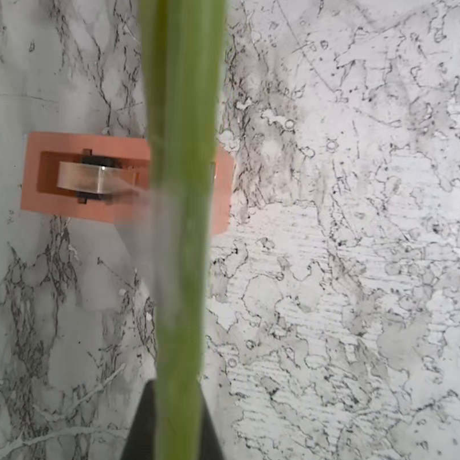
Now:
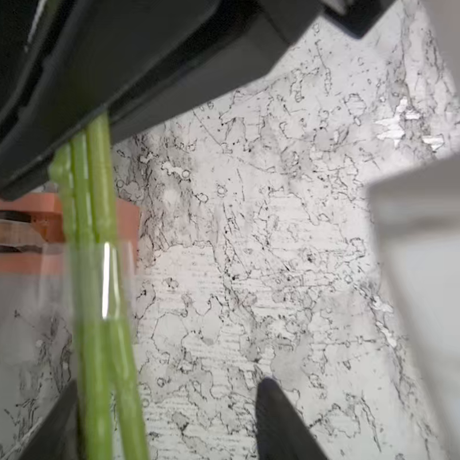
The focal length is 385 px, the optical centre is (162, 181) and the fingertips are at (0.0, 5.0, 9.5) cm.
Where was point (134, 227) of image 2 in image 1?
[227, 179]
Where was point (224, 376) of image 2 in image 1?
[322, 346]
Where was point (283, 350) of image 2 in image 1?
[394, 327]
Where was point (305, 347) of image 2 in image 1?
[420, 326]
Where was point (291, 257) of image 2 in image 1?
[412, 226]
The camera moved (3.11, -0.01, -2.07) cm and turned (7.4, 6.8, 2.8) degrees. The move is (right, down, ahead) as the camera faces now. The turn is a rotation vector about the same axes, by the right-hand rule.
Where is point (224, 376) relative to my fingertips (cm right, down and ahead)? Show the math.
Same point in image 1: (322, 346)
Lens distortion: small
Without the rotation = (322, 346) rotated by (-7.4, -6.8, -2.8) degrees = (288, 392)
Disparity in x = 288 - 224 = 64 px
Pixels from centre = 288 - 162 = 126 px
Depth = (focal length · move right - pixels from centre · move ahead) / disparity = (385 · 3.11 - 126 · (-2.07)) / 64 = (1197.35 - (-260.82)) / 64 = 1458.17 / 64 = 22.8 cm
Right of the camera ≈ 3.7 cm
Down from the camera ≈ 10.8 cm
From the fingertips = (right, down, depth) - fingertips = (3.7, 10.8, 22.8) - (0.0, 5.0, 9.5) = (3.7, 5.8, 13.3) cm
Is that point where the fingertips would close? no
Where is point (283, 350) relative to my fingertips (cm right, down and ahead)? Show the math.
Same point in image 1: (394, 327)
Lens distortion: small
Without the rotation = (394, 327) rotated by (-7.4, -6.8, -2.8) degrees = (354, 365)
Disparity in x = 354 - 283 = 71 px
Pixels from centre = 354 - 162 = 192 px
Depth = (focal length · move right - pixels from centre · move ahead) / disparity = (385 · 3.11 - 192 · (-2.07)) / 71 = (1197.35 - (-397.44)) / 71 = 1594.79 / 71 = 22.5 cm
Right of the camera ≈ 7.1 cm
Down from the camera ≈ 9.3 cm
From the fingertips = (right, down, depth) - fingertips = (7.1, 9.3, 22.5) - (0.0, 5.0, 9.5) = (7.1, 4.3, 13.0) cm
Is that point where the fingertips would close? no
